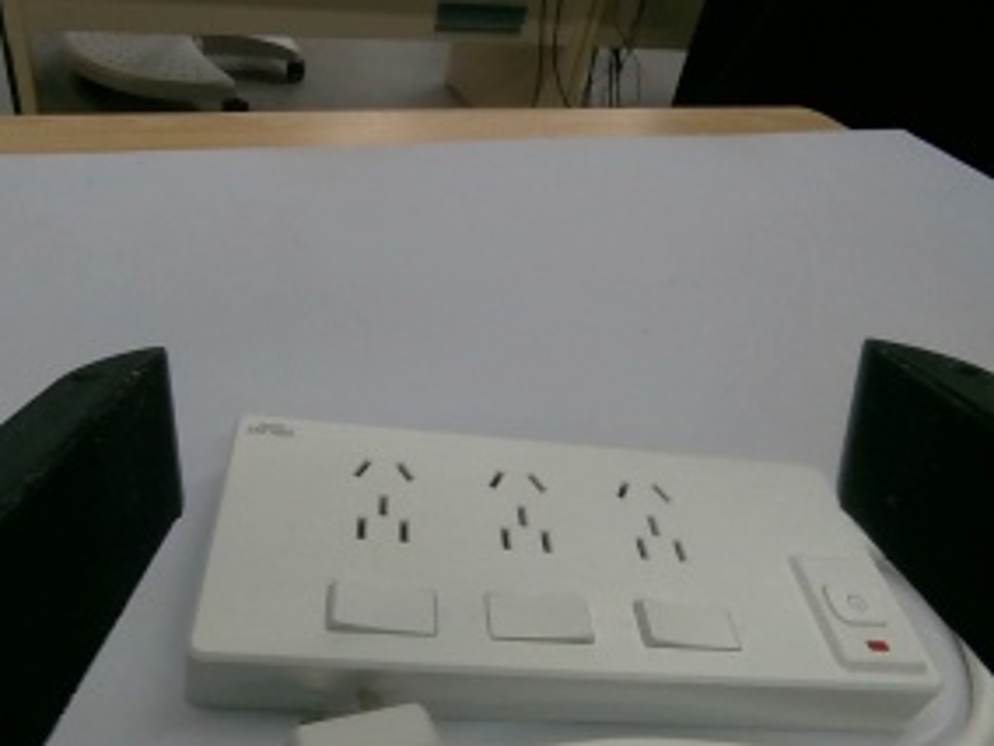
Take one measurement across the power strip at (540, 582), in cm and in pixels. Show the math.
Real size ~ 20.7 cm
Edges: (206, 559), (894, 608)
Size in the image = sqrt((894 - 206)**2 + (608 - 559)**2) = 690 px
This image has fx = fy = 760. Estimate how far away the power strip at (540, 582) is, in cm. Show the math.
Depth = focal length * real size / size in the image = 760 * 20.7 / 690 = 22.8 cm
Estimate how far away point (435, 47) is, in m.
2.403
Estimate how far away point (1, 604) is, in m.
0.063
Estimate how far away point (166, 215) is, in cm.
38.6
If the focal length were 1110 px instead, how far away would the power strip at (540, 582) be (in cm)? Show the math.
Depth = focal length * real size / size in the image = 1110 * 20.7 / 690 = 33.3 cm
